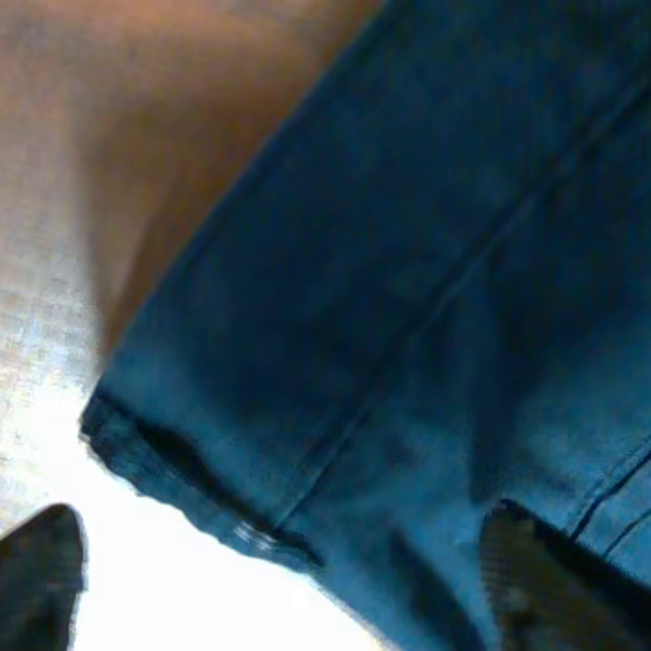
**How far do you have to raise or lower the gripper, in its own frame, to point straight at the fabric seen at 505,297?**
Up by 3.0 cm.

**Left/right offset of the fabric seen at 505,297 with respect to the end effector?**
Right by 4.1 cm.

